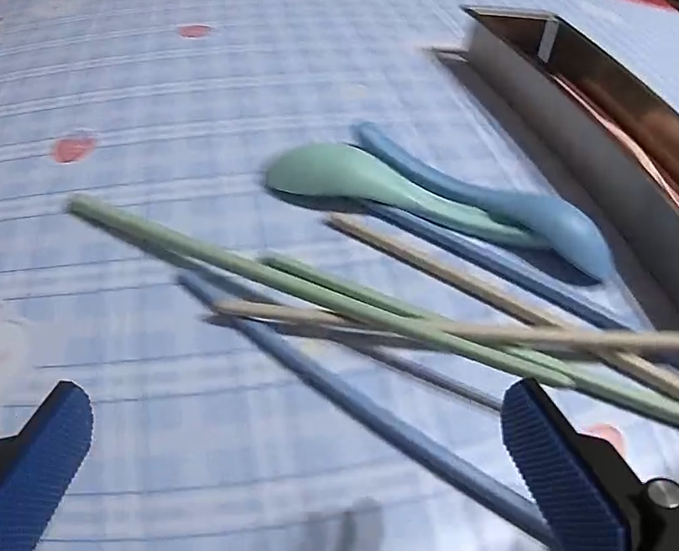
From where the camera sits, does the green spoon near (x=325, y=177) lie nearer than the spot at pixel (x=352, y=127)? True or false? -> true
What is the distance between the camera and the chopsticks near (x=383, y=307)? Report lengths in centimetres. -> approximately 20.2 centimetres
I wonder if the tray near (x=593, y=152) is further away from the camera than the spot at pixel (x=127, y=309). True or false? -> true
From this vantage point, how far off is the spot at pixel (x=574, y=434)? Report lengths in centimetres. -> approximately 9.0 centimetres
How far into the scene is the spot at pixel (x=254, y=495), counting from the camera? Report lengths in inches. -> approximately 6.0 inches
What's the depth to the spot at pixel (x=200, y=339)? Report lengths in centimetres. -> approximately 18.7 centimetres
